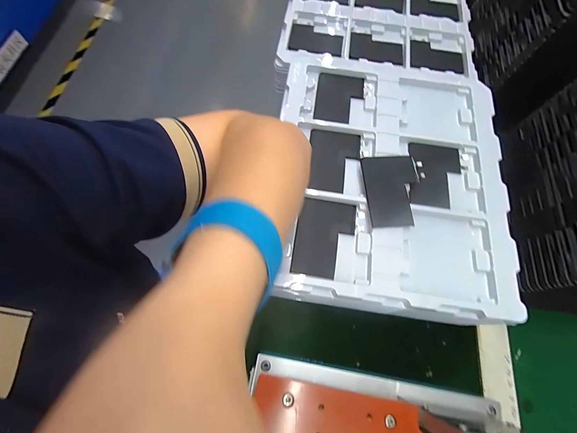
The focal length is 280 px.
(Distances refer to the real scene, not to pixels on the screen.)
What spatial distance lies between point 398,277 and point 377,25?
438 millimetres

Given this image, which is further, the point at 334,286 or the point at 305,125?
the point at 305,125

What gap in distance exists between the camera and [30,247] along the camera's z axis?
156 millimetres

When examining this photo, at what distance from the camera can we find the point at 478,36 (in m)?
0.47

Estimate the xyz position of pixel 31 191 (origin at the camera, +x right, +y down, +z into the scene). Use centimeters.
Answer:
(-14.6, -1.4, 15.9)

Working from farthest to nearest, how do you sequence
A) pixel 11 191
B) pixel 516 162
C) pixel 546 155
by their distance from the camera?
pixel 516 162 > pixel 546 155 > pixel 11 191

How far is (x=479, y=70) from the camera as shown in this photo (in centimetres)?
44.7

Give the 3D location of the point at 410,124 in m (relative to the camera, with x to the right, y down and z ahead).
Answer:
(0.160, -0.120, 0.367)

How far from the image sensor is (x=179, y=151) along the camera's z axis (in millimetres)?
207

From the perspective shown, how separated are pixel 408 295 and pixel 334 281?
0.08 metres

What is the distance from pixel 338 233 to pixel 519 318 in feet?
0.64

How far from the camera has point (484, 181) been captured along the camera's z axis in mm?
338

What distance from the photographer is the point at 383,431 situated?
0.23 m

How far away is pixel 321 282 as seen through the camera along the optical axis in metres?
0.29

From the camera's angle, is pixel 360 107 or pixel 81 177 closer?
pixel 81 177

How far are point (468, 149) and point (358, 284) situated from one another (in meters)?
0.23

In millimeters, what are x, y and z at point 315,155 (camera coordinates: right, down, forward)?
(34, -77, 350)

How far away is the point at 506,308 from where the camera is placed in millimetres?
282

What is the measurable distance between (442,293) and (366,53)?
0.39 m

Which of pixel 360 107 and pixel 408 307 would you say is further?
pixel 360 107

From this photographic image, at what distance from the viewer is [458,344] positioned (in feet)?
1.16

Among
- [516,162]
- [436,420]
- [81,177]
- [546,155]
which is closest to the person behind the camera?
[81,177]

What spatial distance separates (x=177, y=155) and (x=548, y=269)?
38.7 cm
